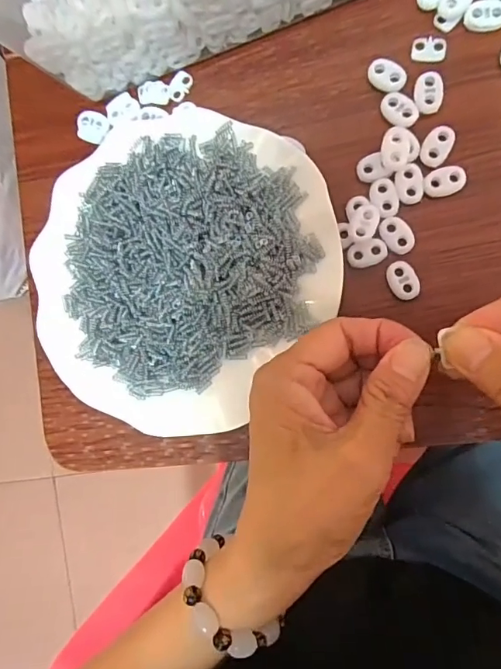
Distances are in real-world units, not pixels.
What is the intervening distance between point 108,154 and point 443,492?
378 millimetres

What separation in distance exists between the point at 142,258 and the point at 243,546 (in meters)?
0.177

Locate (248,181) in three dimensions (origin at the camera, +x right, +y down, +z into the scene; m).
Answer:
(-0.001, -0.088, 0.275)

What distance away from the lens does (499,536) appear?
381 millimetres

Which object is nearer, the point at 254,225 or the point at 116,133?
the point at 254,225

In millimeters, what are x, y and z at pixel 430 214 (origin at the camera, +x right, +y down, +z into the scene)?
(103, -69, 274)

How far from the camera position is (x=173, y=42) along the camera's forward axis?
278mm

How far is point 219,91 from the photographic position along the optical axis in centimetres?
30.6

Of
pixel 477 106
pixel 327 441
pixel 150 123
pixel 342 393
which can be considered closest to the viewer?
pixel 327 441

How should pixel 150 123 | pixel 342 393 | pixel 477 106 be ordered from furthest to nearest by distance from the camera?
pixel 150 123
pixel 477 106
pixel 342 393

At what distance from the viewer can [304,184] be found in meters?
0.271

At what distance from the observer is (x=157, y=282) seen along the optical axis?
294mm

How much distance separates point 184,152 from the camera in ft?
0.928

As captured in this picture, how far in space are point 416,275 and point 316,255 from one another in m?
0.059

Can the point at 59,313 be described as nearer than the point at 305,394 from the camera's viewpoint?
No

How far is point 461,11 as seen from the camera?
268 mm

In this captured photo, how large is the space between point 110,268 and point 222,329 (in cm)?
7.9

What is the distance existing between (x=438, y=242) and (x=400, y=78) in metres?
0.097

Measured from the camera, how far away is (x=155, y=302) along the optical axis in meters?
0.292

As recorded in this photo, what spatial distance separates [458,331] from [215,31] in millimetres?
223

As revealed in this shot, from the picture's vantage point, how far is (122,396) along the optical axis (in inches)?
11.39

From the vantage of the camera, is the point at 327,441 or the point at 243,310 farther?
the point at 243,310

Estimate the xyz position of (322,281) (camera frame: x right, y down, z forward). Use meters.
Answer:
(0.040, -0.030, 0.268)
